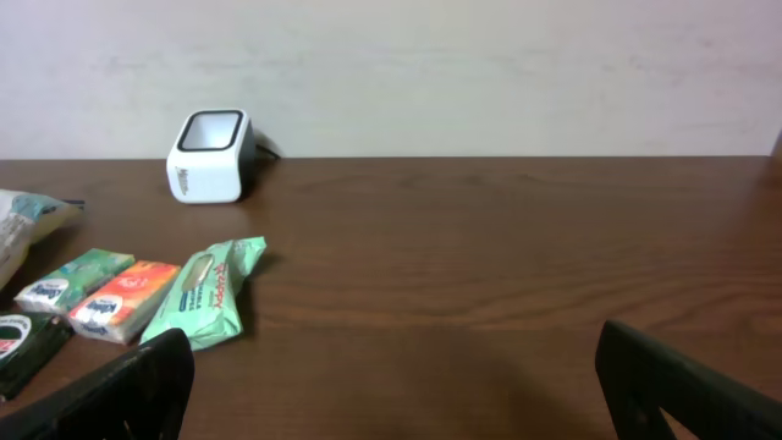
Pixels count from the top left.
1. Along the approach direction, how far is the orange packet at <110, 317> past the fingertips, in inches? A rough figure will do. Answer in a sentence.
The fingertips would draw level with the orange packet at <110, 317> after a forward move of 6 inches.
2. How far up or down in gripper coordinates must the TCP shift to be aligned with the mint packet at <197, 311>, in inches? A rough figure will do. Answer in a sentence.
For the arm to point straight at the mint packet at <197, 311>, its up/down shift in the tool frame is 4 inches down.
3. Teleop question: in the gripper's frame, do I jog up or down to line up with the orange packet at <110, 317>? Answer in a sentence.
To aim directly at the orange packet at <110, 317>, the end effector must shift, in its own frame, down.
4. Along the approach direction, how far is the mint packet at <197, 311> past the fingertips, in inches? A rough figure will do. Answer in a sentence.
The fingertips would draw level with the mint packet at <197, 311> after a forward move of 6 inches.
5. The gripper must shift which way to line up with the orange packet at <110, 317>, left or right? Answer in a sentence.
Relative to the end effector, the orange packet at <110, 317> falls on the left.
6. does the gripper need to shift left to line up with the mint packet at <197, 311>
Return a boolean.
true
